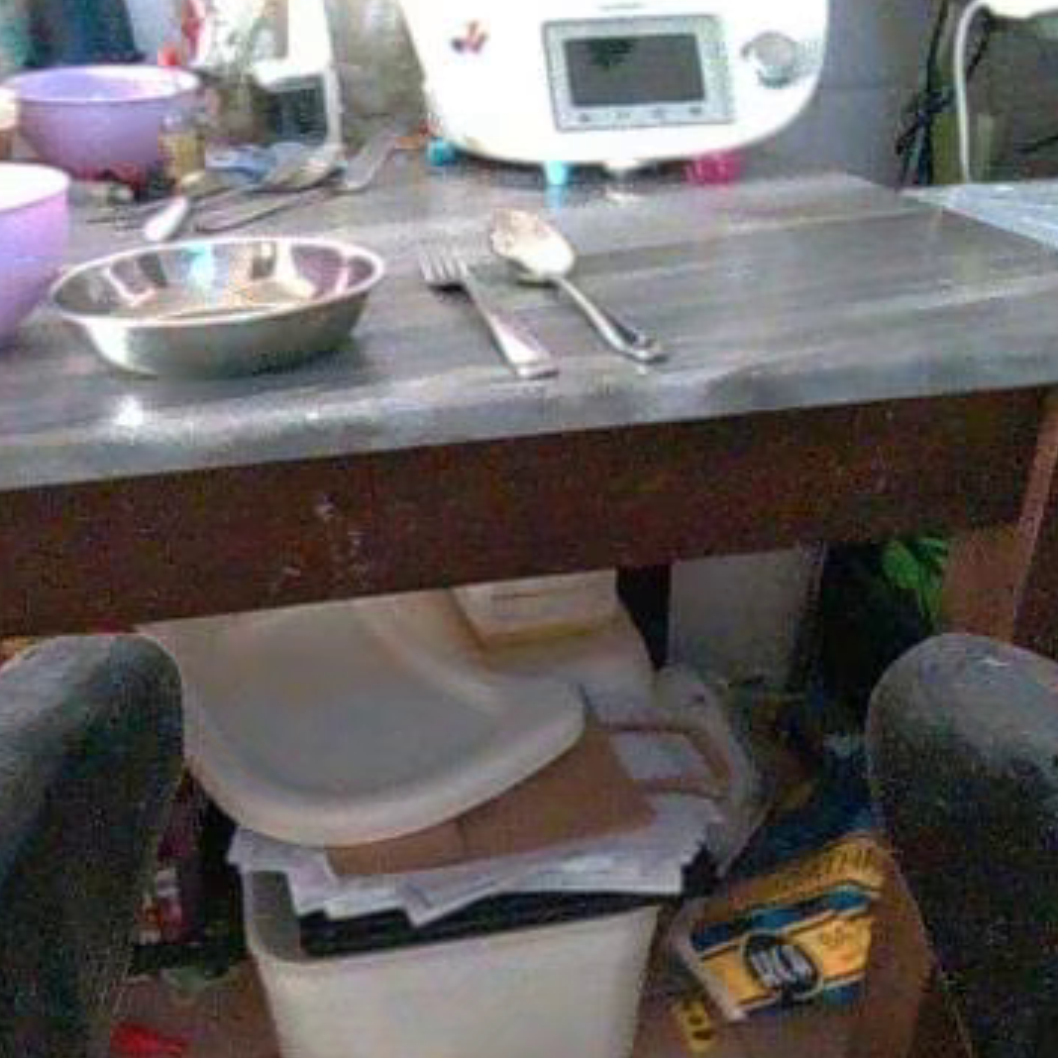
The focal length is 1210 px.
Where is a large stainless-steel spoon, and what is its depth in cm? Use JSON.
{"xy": [524, 236], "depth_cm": 59.0}
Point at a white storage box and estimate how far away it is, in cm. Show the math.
Pixel: (533, 1008)
Endpoints: (264, 994), (635, 1025)
Apparent size = sqrt((635 - 264)^2 + (1025 - 994)^2) = 372 px
True size ≈ 30.9 cm
Depth = focal length * true size / apparent size = 1210 * 30.9 / 372 = 100.5 cm
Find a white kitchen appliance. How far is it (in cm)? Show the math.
Pixel: (578, 43)
Endpoints: (417, 44), (824, 44)
Apparent size = 824 - 417 = 407 px
True size ≈ 26.9 cm
Depth = focal length * true size / apparent size = 1210 * 26.9 / 407 = 80.0 cm
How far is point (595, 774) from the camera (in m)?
0.96
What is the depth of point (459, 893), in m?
0.88
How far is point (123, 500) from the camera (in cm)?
45.1
